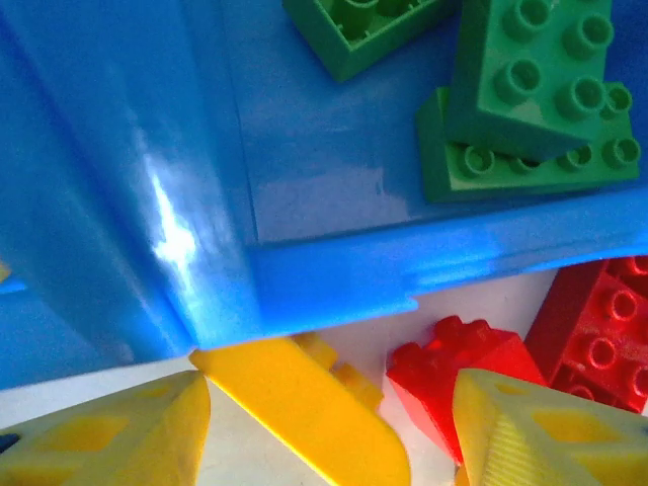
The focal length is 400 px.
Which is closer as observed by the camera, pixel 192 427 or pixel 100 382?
pixel 192 427

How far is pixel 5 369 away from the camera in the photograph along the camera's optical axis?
6.1cm

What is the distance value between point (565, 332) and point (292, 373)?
0.087 m

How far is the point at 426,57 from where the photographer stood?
0.137 m

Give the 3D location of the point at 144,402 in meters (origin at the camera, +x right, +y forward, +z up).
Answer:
(-0.034, 0.075, -0.030)

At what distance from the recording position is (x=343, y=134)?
0.130 metres

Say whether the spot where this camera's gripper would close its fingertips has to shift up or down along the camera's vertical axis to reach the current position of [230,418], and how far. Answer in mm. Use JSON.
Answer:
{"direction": "down", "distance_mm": 18}

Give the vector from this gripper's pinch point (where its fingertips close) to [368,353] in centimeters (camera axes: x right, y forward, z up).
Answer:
(1.2, 3.4, -0.1)

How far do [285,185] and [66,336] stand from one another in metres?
0.076

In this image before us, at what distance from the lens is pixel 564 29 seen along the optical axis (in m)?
0.095

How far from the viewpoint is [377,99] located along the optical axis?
13.3 cm

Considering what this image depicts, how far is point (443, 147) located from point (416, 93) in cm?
3.1

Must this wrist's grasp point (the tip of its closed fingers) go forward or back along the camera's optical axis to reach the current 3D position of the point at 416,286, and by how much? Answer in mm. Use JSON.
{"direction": "back", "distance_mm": 17}

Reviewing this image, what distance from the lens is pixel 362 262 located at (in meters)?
0.074

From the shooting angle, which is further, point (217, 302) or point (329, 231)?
point (329, 231)

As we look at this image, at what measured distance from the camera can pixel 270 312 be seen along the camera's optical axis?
0.070 m

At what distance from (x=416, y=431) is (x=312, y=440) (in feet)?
0.166

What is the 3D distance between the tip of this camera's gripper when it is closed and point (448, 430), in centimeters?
3.1

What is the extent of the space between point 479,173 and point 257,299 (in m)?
0.076

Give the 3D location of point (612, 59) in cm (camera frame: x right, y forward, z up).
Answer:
(9.6, 13.2, 6.1)

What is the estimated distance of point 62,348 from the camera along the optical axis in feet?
0.204

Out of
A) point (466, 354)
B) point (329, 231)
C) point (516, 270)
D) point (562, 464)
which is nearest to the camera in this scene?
point (562, 464)

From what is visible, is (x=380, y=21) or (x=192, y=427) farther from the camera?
(x=380, y=21)

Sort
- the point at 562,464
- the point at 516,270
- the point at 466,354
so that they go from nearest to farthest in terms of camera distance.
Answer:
1. the point at 562,464
2. the point at 516,270
3. the point at 466,354

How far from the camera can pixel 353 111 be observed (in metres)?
0.131

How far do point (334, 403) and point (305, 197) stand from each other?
0.062m

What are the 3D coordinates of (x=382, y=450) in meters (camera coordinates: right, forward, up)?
(0.014, 0.094, -0.049)
